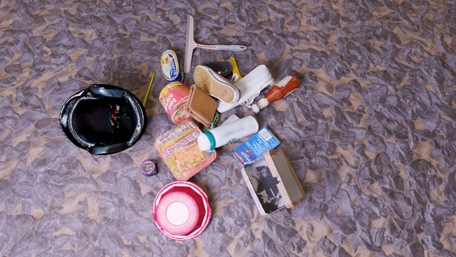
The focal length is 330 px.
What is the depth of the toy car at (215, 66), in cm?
128.8
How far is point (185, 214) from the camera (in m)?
0.999
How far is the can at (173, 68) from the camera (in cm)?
129.1
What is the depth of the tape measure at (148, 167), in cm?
113.8
